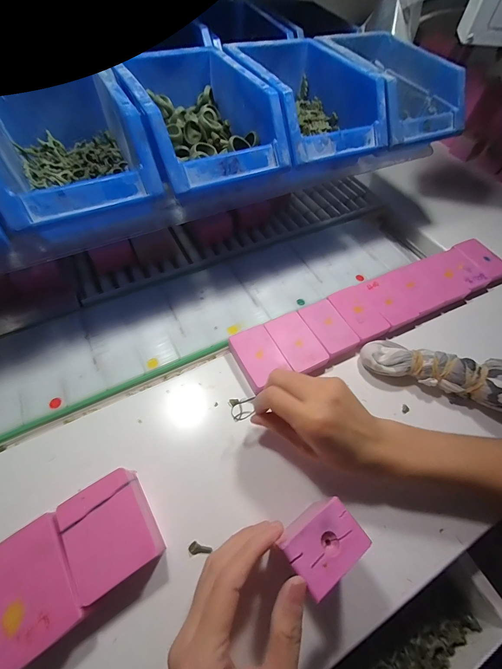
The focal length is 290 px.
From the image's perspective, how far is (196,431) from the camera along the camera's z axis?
0.283 m

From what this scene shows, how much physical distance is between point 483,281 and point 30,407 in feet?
1.801

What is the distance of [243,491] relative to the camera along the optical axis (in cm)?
25.7

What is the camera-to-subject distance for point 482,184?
55.1 cm

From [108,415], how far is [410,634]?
0.326 metres

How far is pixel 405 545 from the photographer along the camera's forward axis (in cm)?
24.0

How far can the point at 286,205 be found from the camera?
485 mm

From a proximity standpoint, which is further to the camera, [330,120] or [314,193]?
[314,193]

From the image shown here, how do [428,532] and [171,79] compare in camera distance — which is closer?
[428,532]

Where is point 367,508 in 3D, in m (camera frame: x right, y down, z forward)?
(0.101, 0.151, 0.254)

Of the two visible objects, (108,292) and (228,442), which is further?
(108,292)

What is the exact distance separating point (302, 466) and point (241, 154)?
296mm

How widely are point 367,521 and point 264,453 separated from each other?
0.332 feet

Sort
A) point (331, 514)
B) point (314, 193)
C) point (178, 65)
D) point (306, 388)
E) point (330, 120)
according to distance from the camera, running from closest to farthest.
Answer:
1. point (331, 514)
2. point (306, 388)
3. point (178, 65)
4. point (330, 120)
5. point (314, 193)

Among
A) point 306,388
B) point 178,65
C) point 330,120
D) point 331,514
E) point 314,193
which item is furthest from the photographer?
point 314,193

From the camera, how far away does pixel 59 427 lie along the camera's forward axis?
28.0cm

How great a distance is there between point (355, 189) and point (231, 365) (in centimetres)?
41.2

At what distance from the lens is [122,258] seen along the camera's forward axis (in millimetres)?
379

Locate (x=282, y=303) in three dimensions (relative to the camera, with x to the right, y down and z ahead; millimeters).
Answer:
(39, -38, 365)

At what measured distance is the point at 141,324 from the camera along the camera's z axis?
0.338 m

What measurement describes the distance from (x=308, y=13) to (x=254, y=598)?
31.73 inches

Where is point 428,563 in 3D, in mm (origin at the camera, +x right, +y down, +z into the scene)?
(142, 183, 234)

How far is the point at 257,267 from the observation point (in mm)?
396
